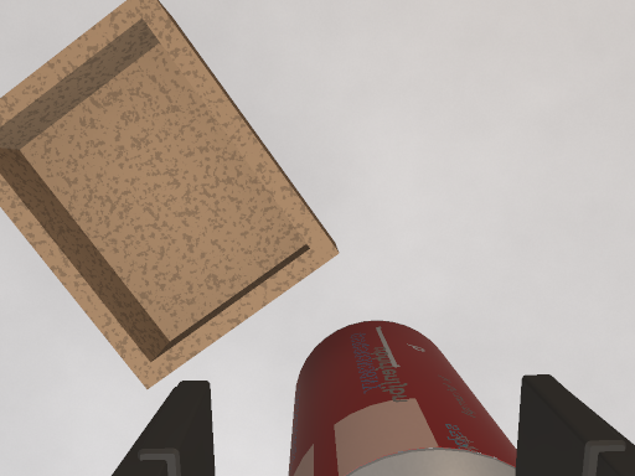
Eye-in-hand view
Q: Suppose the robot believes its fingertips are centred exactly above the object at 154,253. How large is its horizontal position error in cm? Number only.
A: 9
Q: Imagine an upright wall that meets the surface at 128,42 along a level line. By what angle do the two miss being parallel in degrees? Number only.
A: 0
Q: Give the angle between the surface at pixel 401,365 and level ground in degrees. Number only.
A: 90
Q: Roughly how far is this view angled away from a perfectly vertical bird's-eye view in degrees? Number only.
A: 7
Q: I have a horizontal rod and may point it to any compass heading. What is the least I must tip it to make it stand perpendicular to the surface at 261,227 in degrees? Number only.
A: 90
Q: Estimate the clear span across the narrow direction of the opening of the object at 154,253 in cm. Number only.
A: 8
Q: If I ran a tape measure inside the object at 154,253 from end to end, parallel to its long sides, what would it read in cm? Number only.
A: 10
